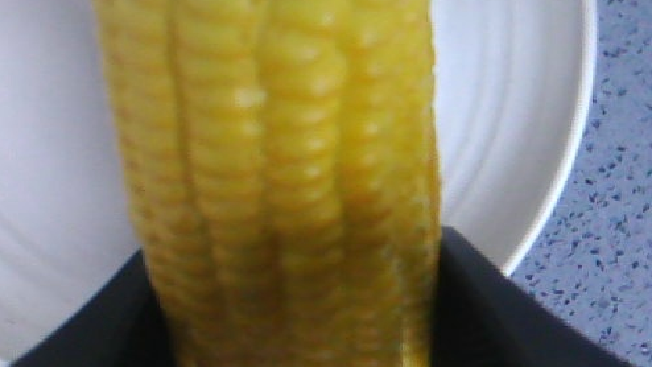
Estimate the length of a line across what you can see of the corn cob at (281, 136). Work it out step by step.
True size ≈ 4.5 cm
Endpoints: (119, 144), (431, 130)
Apparent size = √((431 − 119)² + (144 − 130)²) = 312 px
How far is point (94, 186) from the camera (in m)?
0.19
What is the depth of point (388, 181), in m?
0.09
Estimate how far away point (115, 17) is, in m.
0.08
